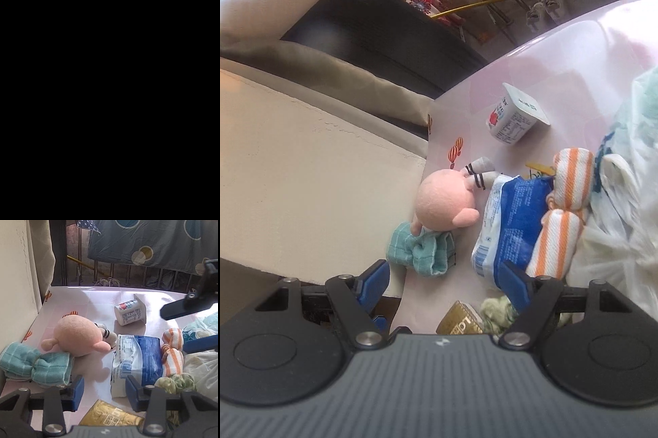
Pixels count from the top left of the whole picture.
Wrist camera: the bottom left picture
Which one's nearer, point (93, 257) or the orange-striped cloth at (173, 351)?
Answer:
the orange-striped cloth at (173, 351)
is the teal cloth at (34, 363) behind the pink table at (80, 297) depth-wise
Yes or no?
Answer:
no
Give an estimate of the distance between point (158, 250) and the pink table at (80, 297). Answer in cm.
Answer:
~109 cm
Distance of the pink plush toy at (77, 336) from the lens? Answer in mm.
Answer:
~297 mm
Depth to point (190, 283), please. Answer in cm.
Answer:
~149 cm
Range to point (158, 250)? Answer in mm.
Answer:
~1294 mm
